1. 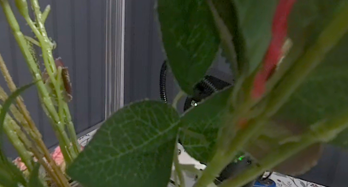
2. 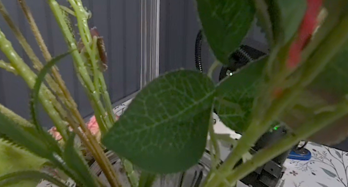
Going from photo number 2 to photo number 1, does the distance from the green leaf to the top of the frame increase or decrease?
increase
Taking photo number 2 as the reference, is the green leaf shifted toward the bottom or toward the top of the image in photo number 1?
toward the bottom
